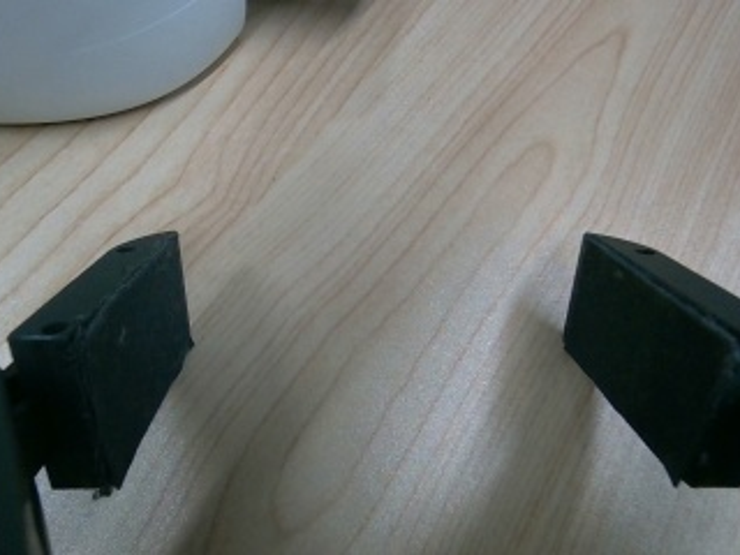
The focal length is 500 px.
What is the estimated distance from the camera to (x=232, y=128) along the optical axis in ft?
0.405

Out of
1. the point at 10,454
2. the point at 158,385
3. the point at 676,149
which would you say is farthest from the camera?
the point at 676,149

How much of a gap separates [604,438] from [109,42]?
0.423 ft

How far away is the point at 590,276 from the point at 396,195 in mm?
49

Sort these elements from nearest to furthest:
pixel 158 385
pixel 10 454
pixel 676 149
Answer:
pixel 10 454, pixel 158 385, pixel 676 149

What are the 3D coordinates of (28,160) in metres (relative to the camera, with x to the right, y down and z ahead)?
(-0.082, -0.028, 0.116)

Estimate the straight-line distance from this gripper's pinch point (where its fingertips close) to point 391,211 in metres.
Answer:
0.018

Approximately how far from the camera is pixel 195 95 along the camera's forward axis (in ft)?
0.416

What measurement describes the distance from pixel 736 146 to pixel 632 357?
8.8cm

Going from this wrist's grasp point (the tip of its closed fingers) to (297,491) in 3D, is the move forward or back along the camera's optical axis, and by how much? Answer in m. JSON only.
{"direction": "back", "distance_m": 0.021}

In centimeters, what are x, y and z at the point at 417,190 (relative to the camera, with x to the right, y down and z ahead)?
(1.1, -2.0, 11.9)

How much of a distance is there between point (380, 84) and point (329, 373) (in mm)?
78

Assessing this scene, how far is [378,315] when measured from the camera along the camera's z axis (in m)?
0.106

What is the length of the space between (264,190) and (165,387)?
53mm

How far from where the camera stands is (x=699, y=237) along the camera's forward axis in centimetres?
11.9

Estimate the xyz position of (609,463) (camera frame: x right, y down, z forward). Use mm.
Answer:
(45, 35, 96)

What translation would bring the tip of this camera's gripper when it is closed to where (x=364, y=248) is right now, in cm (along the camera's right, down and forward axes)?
(-0.6, -0.8, 0.0)

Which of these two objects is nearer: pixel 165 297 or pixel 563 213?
pixel 165 297

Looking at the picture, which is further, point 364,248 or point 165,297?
point 364,248

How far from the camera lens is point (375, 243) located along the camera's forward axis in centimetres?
11.3

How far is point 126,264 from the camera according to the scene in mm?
78

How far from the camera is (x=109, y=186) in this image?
115mm

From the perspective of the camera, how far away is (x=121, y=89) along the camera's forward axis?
0.114 meters

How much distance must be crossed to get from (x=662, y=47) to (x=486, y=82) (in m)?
0.053

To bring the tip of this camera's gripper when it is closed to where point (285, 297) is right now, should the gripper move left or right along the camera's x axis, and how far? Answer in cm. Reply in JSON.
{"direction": "left", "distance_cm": 2.2}

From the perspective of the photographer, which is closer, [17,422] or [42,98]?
[17,422]

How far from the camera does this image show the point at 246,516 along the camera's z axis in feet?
0.290
